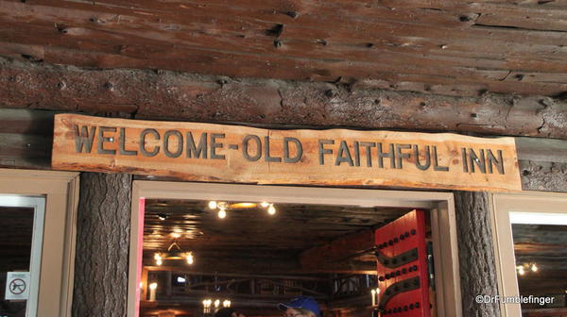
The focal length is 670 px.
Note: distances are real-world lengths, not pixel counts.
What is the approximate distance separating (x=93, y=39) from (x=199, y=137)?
3.32 feet

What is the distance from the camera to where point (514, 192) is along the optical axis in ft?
17.9

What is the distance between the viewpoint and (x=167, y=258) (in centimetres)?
1250

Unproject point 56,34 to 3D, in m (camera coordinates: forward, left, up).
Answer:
(4.25, 1.44, 0.79)

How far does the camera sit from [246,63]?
477 centimetres

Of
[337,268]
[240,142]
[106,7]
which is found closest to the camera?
[106,7]

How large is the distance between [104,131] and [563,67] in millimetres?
3400

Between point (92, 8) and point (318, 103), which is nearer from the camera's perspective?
point (92, 8)

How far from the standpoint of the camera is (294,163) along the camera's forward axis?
16.1 ft

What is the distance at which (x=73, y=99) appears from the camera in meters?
4.61

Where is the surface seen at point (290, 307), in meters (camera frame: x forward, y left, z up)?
(6.08, -0.06, -1.35)

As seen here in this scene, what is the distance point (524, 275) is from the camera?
12414mm

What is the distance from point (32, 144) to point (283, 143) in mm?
1770

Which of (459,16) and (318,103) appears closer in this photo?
(459,16)

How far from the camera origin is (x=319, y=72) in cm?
495

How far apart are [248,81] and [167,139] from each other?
753 millimetres

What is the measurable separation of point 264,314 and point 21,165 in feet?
32.7

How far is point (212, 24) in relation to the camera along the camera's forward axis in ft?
13.9

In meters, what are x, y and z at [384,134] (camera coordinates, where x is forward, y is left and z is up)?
(5.16, -0.78, 0.19)

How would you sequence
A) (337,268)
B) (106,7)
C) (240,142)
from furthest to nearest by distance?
1. (337,268)
2. (240,142)
3. (106,7)

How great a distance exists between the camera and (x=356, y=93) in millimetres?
5180

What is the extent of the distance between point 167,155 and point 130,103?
0.45 meters

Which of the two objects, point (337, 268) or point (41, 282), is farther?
point (337, 268)
